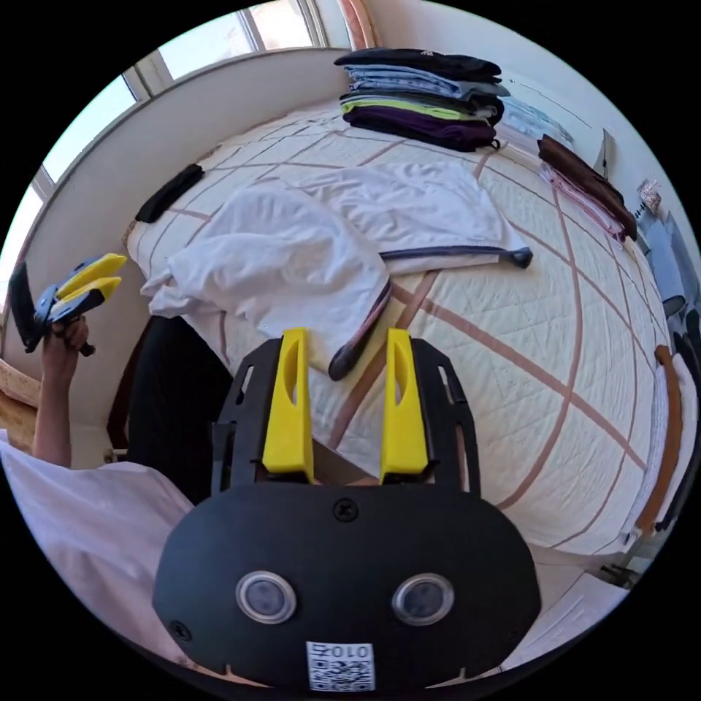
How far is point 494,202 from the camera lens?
20.0 centimetres

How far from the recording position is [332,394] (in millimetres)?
157

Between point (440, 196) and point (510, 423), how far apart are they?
0.905ft

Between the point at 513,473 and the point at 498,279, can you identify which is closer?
the point at 513,473

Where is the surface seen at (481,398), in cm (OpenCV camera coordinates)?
(10.1, 3.1, 13.6)

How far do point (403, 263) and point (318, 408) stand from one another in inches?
5.79

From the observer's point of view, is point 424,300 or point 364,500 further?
point 424,300

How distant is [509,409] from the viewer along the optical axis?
0.129 meters

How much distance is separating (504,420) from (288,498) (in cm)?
16.1

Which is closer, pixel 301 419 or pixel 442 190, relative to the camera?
pixel 301 419

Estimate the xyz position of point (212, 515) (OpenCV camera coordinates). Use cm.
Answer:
(-3.8, 4.4, 3.9)

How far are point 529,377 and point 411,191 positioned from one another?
10.14 inches

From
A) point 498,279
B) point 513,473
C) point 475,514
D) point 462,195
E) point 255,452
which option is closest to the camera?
point 475,514

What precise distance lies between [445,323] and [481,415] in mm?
78

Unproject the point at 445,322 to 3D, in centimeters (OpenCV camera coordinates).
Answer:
(7.7, -2.8, 15.4)

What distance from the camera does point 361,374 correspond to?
155mm

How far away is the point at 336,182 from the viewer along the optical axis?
0.233 m

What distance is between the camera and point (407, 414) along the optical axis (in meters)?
0.073

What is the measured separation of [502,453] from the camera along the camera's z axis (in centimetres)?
12.4

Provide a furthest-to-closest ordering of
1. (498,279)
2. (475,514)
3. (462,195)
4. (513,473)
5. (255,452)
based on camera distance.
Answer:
(462,195) → (498,279) → (513,473) → (255,452) → (475,514)

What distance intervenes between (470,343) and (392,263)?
0.320 feet

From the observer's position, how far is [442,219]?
188 mm

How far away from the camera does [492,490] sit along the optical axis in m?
0.124
